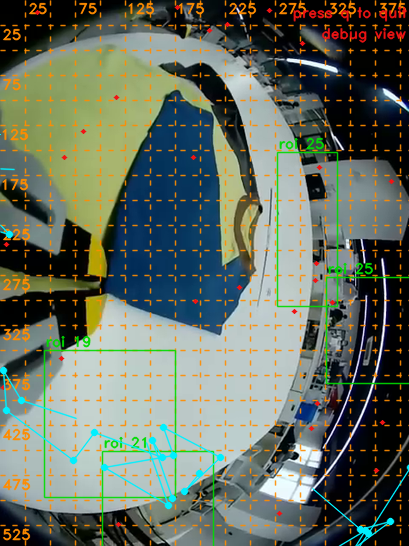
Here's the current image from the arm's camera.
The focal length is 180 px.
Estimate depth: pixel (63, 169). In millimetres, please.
89 millimetres or so.
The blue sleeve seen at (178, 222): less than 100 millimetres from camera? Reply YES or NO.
NO.
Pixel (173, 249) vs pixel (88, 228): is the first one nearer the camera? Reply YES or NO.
NO.
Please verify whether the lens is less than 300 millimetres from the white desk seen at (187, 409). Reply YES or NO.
YES.
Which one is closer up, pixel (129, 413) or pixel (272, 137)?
The nearer one is pixel (129, 413).
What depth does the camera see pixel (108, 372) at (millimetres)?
It's roughly 122 millimetres from the lens.
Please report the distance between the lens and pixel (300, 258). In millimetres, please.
About 554 millimetres from the camera.
